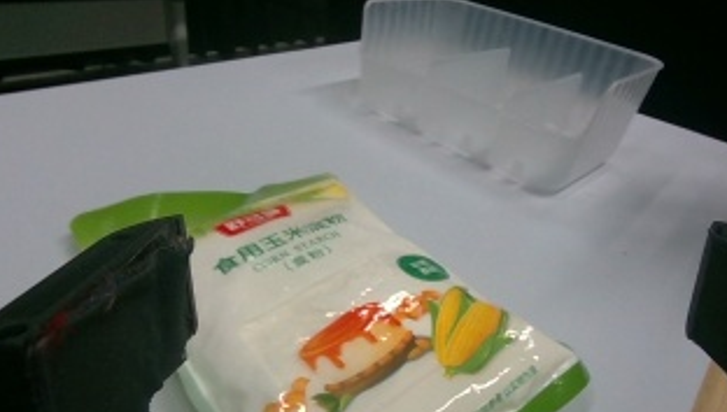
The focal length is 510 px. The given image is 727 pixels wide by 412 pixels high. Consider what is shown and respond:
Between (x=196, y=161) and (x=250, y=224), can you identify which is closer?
(x=250, y=224)

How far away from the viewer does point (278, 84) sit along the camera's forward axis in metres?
0.510

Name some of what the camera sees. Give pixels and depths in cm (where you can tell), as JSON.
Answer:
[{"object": "pouch", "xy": [366, 334], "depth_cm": 19.8}, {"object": "worktop", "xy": [75, 159], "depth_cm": 34.8}, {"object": "tray", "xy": [506, 89]}]

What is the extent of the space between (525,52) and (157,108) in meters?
0.337

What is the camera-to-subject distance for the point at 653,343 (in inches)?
9.96

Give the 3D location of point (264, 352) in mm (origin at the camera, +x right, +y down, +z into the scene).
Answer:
(-37, 55, 191)

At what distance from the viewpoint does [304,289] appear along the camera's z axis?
0.217 meters

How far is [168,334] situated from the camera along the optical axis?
0.081 m

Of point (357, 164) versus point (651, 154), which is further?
point (651, 154)

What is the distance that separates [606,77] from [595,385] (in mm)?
302

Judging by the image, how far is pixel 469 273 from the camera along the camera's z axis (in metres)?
0.288

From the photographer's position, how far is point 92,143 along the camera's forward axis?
36.8 cm

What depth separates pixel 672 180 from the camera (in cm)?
42.6

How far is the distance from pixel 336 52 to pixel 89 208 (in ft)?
1.300

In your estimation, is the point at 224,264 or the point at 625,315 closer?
the point at 224,264

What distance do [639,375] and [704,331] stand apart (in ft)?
0.595

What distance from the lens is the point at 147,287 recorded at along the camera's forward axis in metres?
0.076

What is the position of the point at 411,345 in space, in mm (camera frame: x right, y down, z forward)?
(19, 54, 195)
